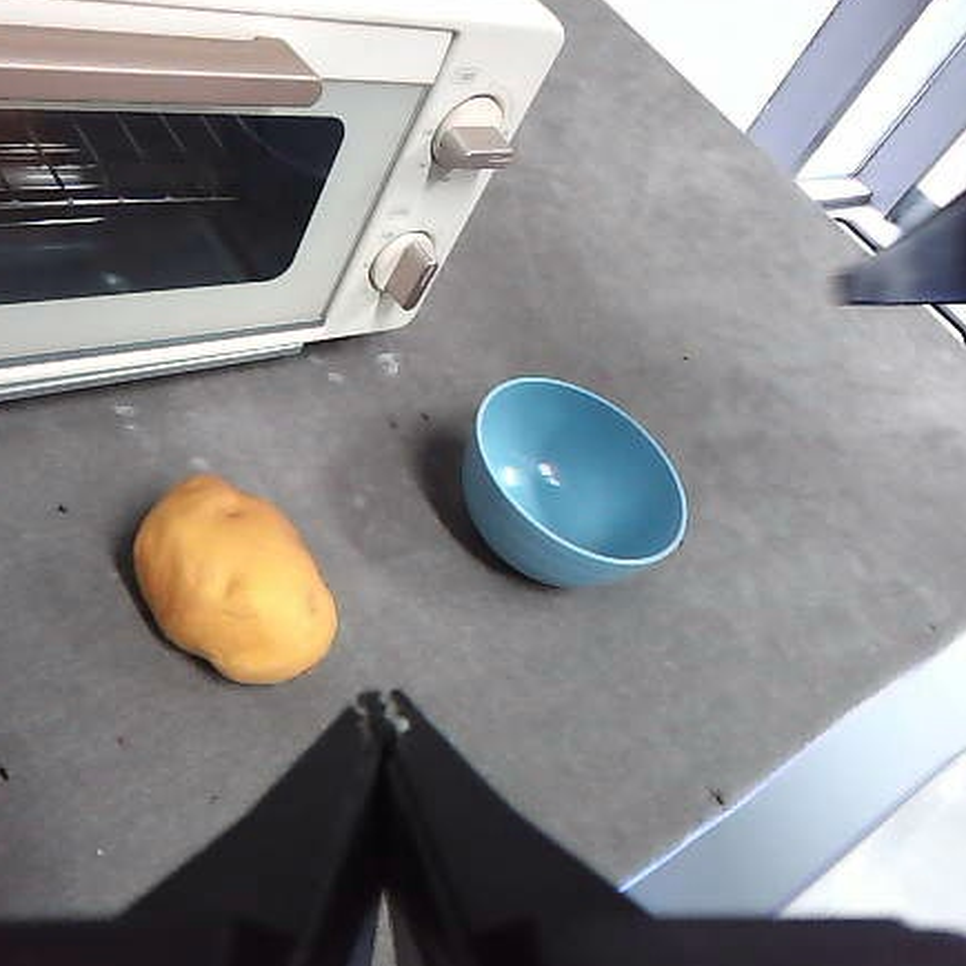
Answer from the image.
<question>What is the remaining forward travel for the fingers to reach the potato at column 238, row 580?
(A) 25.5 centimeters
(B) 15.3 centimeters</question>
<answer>(A) 25.5 centimeters</answer>
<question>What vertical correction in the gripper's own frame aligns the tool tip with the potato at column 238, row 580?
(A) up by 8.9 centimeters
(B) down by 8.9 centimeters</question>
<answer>(B) down by 8.9 centimeters</answer>
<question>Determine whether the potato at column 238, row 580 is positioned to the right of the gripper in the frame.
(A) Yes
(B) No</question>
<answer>(B) No</answer>
